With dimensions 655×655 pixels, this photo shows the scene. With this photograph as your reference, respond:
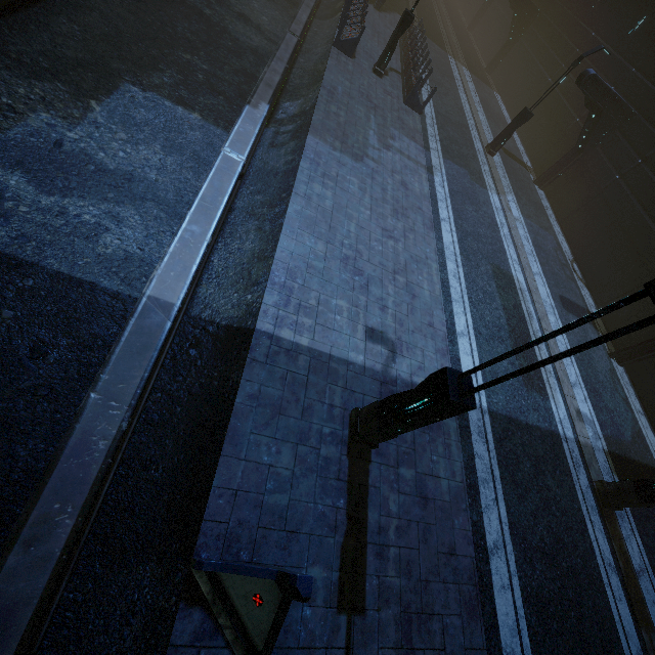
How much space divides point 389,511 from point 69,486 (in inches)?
189

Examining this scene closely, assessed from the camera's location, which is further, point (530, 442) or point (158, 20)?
point (158, 20)

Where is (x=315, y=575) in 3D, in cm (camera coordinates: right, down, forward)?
(-17, 358, 473)

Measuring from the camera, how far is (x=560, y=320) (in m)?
12.6

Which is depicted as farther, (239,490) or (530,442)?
(530,442)

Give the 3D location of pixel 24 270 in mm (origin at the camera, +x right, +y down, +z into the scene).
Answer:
(-5371, -1005, 5797)

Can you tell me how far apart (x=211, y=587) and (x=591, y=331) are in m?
15.8

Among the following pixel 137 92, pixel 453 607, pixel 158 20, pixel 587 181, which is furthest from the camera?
pixel 587 181

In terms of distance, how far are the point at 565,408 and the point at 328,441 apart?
27.2 ft

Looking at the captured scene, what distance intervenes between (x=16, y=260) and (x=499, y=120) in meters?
28.7

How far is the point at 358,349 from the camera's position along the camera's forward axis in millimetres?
7125

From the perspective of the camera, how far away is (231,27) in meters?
13.6

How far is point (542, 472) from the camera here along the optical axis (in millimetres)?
8055

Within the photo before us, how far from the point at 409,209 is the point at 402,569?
998 cm

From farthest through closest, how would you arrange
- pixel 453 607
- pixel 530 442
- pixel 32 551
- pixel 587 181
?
pixel 587 181, pixel 530 442, pixel 453 607, pixel 32 551

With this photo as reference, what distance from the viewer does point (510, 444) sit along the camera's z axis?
7.97 m

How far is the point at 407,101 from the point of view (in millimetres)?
15680

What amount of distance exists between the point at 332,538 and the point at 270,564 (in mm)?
1009

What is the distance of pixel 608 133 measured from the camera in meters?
17.1

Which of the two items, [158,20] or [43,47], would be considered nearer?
[43,47]

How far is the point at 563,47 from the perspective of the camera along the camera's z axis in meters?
22.7

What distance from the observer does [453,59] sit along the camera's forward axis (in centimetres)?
2602

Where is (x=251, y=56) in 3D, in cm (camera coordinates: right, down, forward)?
(-307, -1091, 1320)
